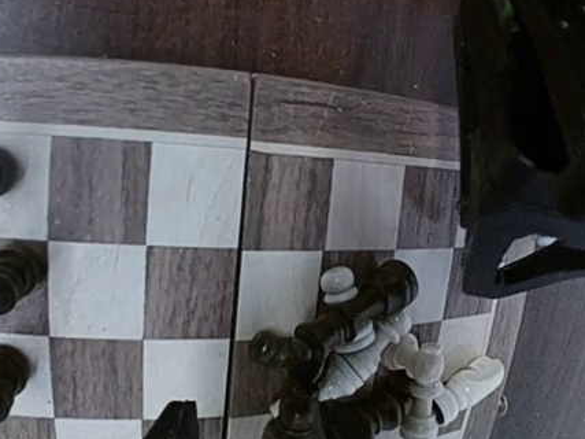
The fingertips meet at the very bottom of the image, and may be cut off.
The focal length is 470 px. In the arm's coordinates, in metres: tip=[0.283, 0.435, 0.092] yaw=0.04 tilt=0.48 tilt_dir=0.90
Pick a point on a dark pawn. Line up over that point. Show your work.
Dark pawn: at (4, 371)
Going straight down, the gripper lands at: (201, 338)
Offset right in the picture ≈ -0.062 m
Offset up in the picture ≈ -0.003 m
Picture right, in the arm's axes = (cos(yaw), sin(yaw)) = (cos(0.04), sin(0.04)) = (0.999, 0.040)
Picture up, in the arm's axes = (-sin(yaw), cos(yaw)) = (-0.040, 0.999)
Move = offset right × picture right + offset up × picture up = -0.062 × (0.999, 0.040) + (-0.003) × (-0.040, 0.999) = (-0.062, -0.005) m
Target = tip + move = (0.283, 0.435) + (-0.062, -0.005) = (0.221, 0.430) m
Distance to move = √((-0.062)² + (-0.005)²) = 0.062 m
Lined up before the move (within 0.02 m)? 0.062 ≥ 0.02, so no
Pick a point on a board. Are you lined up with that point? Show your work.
Board: at (188, 199)
Going straight down, the gripper lands at: (201, 338)
Offset right in the picture ≈ -0.002 m
Offset up in the picture ≈ 0.045 m
Picture right, in the arm's axes = (cos(yaw), sin(yaw)) = (cos(0.04), sin(0.04)) = (0.999, 0.040)
Picture up, in the arm's axes = (-sin(yaw), cos(yaw)) = (-0.040, 0.999)
Move = offset right × picture right + offset up × picture up = -0.002 × (0.999, 0.040) + 0.045 × (-0.040, 0.999) = (-0.004, 0.045) m
Target = tip + move = (0.283, 0.435) + (-0.004, 0.045) = (0.279, 0.480) m
Distance to move = √((-0.004)² + 0.045²) = 0.045 m
Lined up (within 0.02 m)? 0.045 ≥ 0.02, so no
